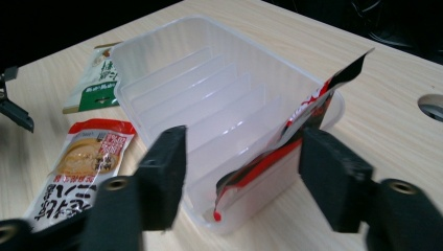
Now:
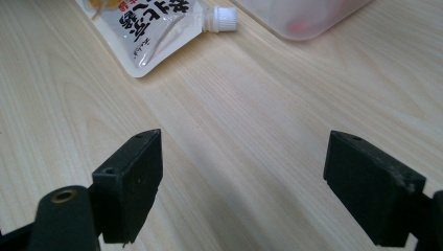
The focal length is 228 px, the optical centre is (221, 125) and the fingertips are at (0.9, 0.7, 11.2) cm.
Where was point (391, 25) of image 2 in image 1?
[305, 211]
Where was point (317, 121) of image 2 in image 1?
out of view
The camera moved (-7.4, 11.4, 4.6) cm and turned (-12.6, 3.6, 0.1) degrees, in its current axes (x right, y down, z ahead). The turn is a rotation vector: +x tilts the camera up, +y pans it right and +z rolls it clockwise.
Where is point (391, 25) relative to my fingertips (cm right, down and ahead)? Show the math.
Same point in image 1: (305, 211)
Lens distortion: small
With the camera's turn undone = (305, 211) rotated by (12.6, -3.6, -0.1) degrees = (285, 156)
Shift in y = 156 − 25 = 131 px
Pixels from centre = 156 − 125 = 31 px
Depth = (focal length × move down − pixels from centre × move ahead) / shift = (228 × 11.4 − 31 × 4.6) / 131 = (2599.2 − 142.6) / 131 = 2456.6 / 131 = 18.8 cm
Right of the camera ≈ 14.2 cm
Down from the camera ≈ -8.3 cm
Offset = (right, down, depth) − fingertips = (14.2, -8.3, 18.8) − (0.9, 0.7, 11.2) = (13.3, -9.0, 7.6) cm
If I closed now, would that point be between the fingertips? no
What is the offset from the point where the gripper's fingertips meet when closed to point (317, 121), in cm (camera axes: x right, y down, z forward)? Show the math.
Same point in image 1: out of view, so can't triangulate
Depth ≈ 14.8 cm
Right of the camera = (x − centre x) × depth / focal length = (317 − 221) × 14.8 / 228 = 6.2 cm
Down from the camera = (y − centre y) × depth / focal length = (121 − 125) × 14.8 / 228 = -0.3 cm
Offset = (right, down, depth) − fingertips = (6.2, -0.3, 14.8) − (0.9, 0.7, 11.2) = (5.3, -1.0, 3.6) cm
If I closed now, would that point be between the fingertips? no
